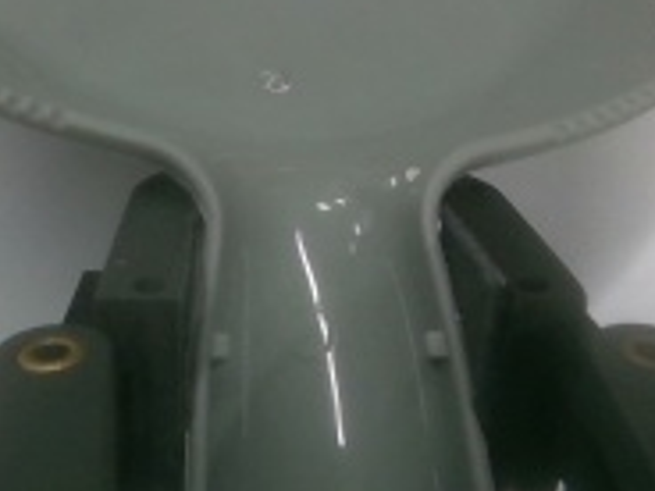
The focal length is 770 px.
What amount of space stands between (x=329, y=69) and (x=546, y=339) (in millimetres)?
60

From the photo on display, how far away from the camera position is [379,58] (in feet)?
0.404

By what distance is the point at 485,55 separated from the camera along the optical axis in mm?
129

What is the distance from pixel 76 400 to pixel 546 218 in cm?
13.1

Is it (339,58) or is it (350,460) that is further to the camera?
(339,58)

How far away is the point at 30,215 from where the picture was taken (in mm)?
149

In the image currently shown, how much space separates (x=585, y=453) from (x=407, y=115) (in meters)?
0.061

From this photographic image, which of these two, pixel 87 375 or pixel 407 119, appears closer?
pixel 87 375

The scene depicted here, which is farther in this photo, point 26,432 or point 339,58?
point 339,58

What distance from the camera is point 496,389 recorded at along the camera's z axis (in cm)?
7.9

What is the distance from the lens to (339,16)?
125 millimetres

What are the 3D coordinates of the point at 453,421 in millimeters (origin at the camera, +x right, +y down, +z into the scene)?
(12, 17, 79)

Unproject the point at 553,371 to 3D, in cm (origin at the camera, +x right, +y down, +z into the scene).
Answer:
(2.1, 1.2, 7.7)

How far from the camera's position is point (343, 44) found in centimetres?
12.3

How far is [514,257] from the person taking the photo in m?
0.081

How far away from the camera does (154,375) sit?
73 mm

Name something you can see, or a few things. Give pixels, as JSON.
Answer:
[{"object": "dustpan handle", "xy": [336, 357]}]

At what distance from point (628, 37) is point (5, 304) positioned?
0.391 ft
